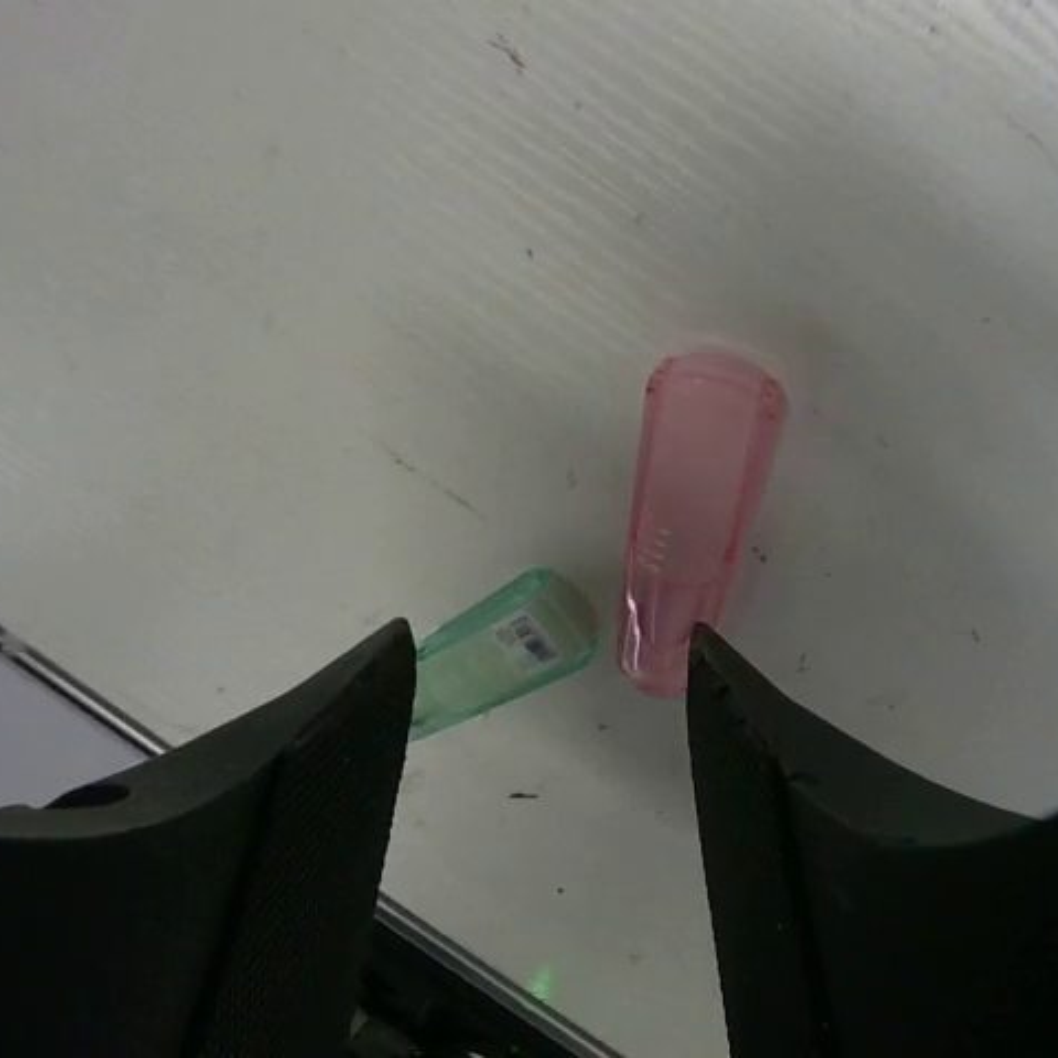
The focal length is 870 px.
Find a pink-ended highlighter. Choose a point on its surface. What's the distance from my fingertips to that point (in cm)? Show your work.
Where the fingertips would meet: pixel (548, 638), depth ≈ 14.9 cm
Pink-ended highlighter: pixel (713, 408), depth ≈ 17.1 cm
Ahead = object depth − fingertip depth = 17.1 − 14.9 = 2.2 cm
Right of the fingertips ≈ 3.2 cm
Down from the fingertips ≈ -4.3 cm
Distance = √(ahead² + right² + down²) = √(2.2² + 3.2² + (-4.3)²) = 5.8 cm
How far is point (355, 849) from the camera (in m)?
0.111
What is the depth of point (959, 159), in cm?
14.9
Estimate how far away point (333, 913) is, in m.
0.102
